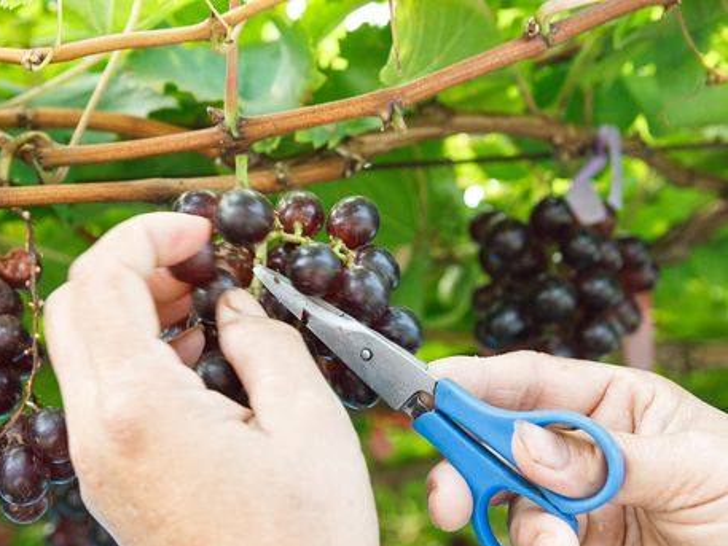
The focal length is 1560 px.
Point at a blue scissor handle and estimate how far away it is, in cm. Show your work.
Pixel: (502, 438)
Edges: (435, 392), (622, 483)
Size in pixels = √((622 - 435)² + (483 - 392)²) = 208 px
Physical size ≈ 7.1 cm
Depth = focal length · physical size / size in pixels = 1560 · 7.1 / 208 = 53.2 cm
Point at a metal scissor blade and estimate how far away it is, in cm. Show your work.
Pixel: (356, 344)
Edges: (255, 268), (430, 393)
Size in pixels = √((430 - 255)² + (393 - 268)²) = 215 px
Physical size ≈ 7.6 cm
Depth = focal length · physical size / size in pixels = 1560 · 7.6 / 215 = 55.1 cm
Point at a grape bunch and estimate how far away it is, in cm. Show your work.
Pixel: (305, 266)
Edges: (174, 209), (419, 327)
Size in pixels = √((419 - 174)² + (327 - 209)²) = 272 px
Physical size ≈ 9.6 cm
Depth = focal length · physical size / size in pixels = 1560 · 9.6 / 272 = 55.1 cm
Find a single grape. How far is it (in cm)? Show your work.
Pixel: (21, 476)
Edges: (8, 446), (31, 503)
Size in pixels = √((31 - 8)² + (503 - 446)²) = 61 px
Physical size ≈ 2.2 cm
Depth = focal length · physical size / size in pixels = 1560 · 2.2 / 61 = 56.3 cm
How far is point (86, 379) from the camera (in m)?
0.487
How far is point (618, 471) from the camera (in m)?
0.521
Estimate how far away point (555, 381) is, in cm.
60.3
